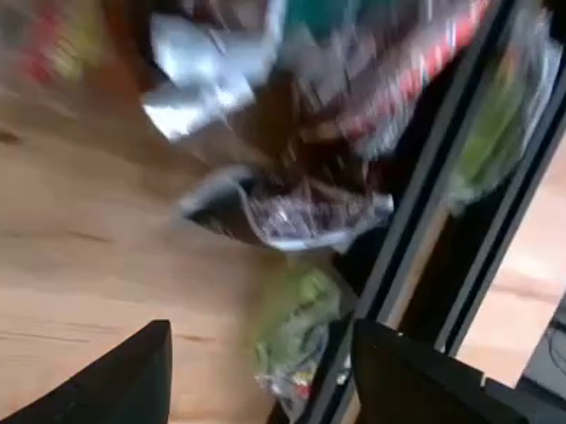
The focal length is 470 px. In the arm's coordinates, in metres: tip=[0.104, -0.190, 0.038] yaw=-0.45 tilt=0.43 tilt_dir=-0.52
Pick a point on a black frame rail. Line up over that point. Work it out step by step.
Black frame rail: at (404, 246)
Spot straight below the gripper: (187, 255)
Error right in the picture: about 0.082 m
Error up in the picture: about -0.004 m
Picture right, in the arm's axes = (cos(yaw), sin(yaw)) = (cos(-0.45), sin(-0.45)) = (0.900, -0.435)
Picture up, in the arm's axes = (-sin(yaw), cos(yaw)) = (0.435, 0.900)
Move = error right * picture right + error up * picture up = 0.082 * (0.900, -0.435) + (-0.004) * (0.435, 0.900) = (0.072, -0.039) m
New position = tip + move = (0.104, -0.190) + (0.072, -0.039) = (0.176, -0.229) m
Distance to move = sqrt(0.072^2 + (-0.039)^2) = 0.082 m
Lined up already (within 0.02 m)? 0.082 >= 0.02, so no
